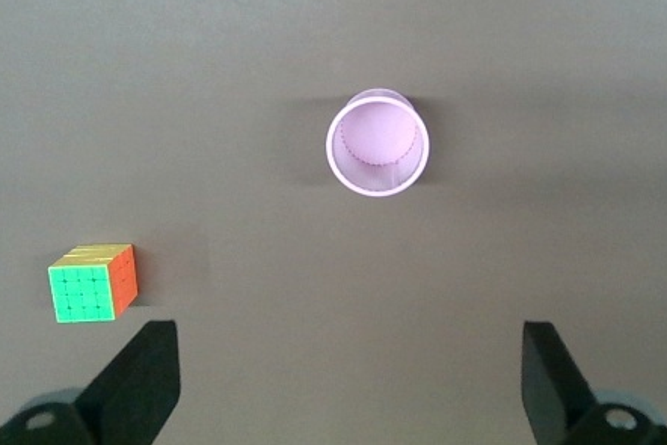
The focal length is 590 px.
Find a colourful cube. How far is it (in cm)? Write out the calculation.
Location: (92, 281)
Edges: (90, 245), (94, 320)
Apparent size = sqrt((94 - 90)**2 + (320 - 245)**2) = 75 px
Real size ~ 7.8 cm
Depth = focal length * real size / apparent size = 590 * 7.8 / 75 = 61.4 cm
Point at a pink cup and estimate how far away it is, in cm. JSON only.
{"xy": [378, 142], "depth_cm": 59.5}
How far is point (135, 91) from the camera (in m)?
0.599
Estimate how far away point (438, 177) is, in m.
0.616
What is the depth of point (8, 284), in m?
0.634
